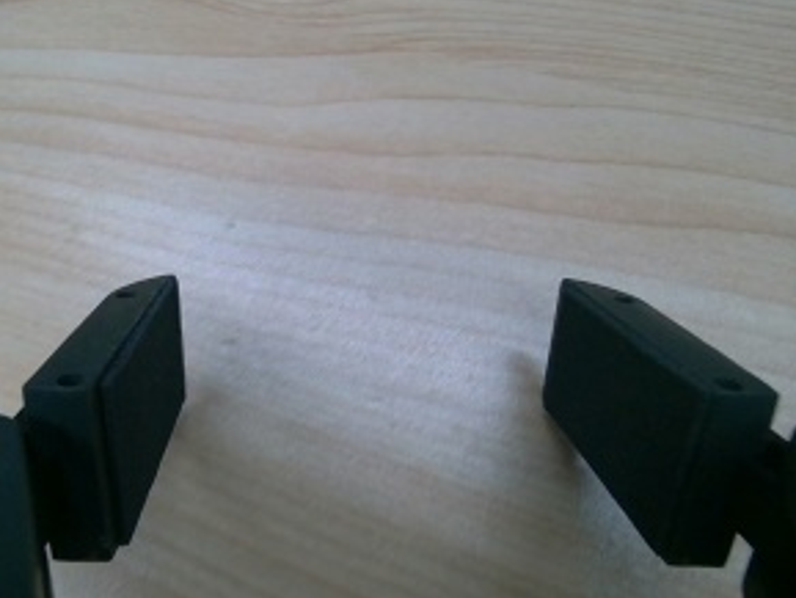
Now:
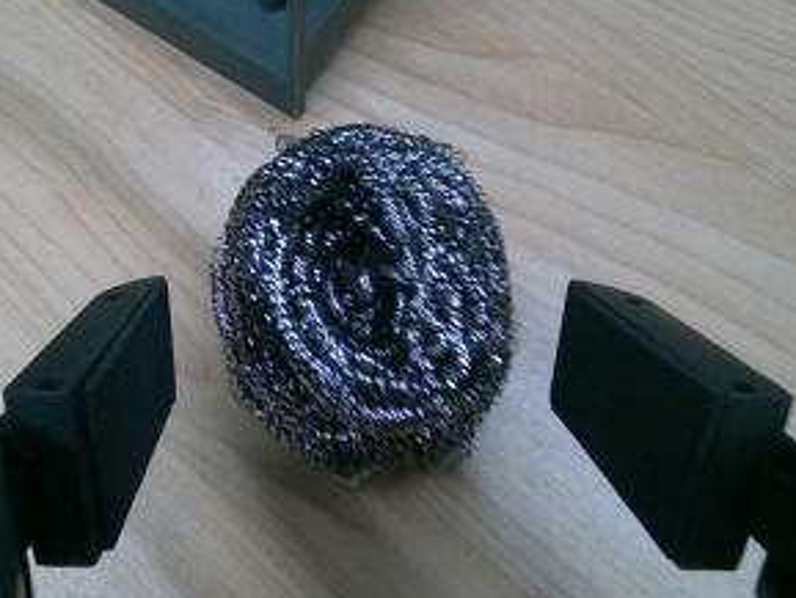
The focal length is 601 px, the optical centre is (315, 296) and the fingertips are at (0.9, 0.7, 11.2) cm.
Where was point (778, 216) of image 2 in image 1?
[158, 21]
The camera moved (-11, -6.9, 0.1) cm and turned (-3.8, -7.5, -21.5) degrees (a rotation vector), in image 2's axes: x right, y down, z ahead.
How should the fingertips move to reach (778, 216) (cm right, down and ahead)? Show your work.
Match in image 1: (158, 21)
Lens distortion: small
Corrected for the turn = (158, 21) rotated by (3.8, 7.5, 21.5) degrees = (354, -49)
Parallax in x = 354 - 778 = -424 px
Pixels from centre = 354 - 315 = 39 px
Depth = (focal length · move right - pixels from centre · move ahead) / parallax = (601 · (-11) - 39 · 0.1) / (-424) = (-6611 - 3.9) / (-424) = -6614.9 / (-424) = 15.6 cm
Right of the camera = (x - centre x) · depth / focal length = (778 - 315) · 15.6 / 601 = 12.0 cm
Down from the camera = (y - centre y) · depth / focal length = (216 - 296) · 15.6 / 601 = -2.1 cm
From the fingertips = (right, down, depth) - fingertips = (12.0, -2.1, 15.6) - (0.9, 0.7, 11.2) = (11.1, -2.8, 4.4) cm
If I closed now, would that point be between the fingertips? no
